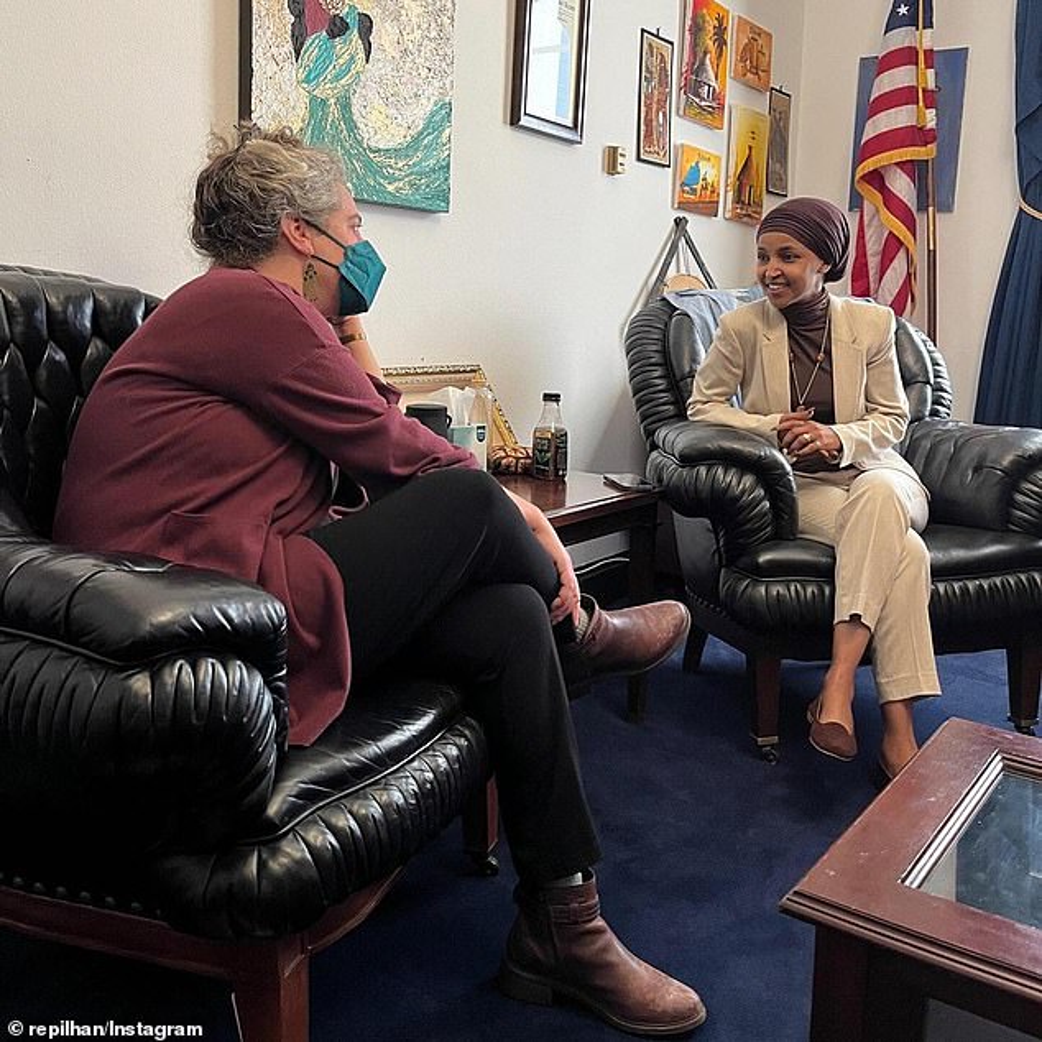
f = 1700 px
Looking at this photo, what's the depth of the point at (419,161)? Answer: 128.8in.
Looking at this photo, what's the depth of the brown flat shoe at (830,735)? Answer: 117.5in.
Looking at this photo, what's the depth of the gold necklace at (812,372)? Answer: 134.4in.
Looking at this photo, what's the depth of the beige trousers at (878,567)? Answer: 119.3in.
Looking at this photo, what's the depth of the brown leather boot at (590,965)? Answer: 91.0in.
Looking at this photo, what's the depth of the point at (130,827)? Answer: 76.8in.
